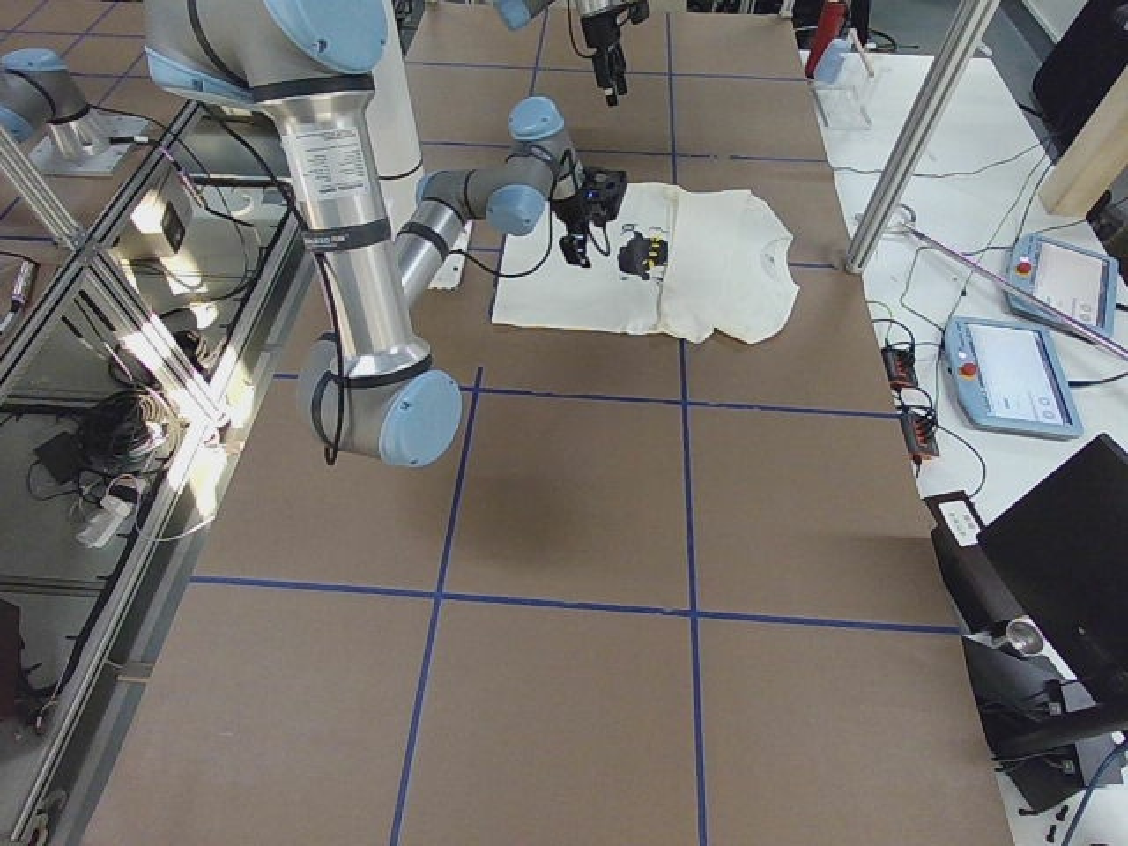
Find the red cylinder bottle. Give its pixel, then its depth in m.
(831, 27), 1.972 m
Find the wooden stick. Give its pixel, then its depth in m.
(852, 32), 1.938 m
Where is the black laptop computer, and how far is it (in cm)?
(1060, 554), 87.0 cm
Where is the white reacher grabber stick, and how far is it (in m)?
(903, 217), 1.709 m
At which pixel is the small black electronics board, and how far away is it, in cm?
(899, 362), 137.3 cm
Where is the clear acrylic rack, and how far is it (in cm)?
(843, 83), 191.7 cm
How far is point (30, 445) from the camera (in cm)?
201.9
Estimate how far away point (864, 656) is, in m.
0.968
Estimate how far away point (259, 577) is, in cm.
103.4
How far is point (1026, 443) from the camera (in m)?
1.305
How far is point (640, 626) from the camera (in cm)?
99.4
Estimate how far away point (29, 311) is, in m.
1.401
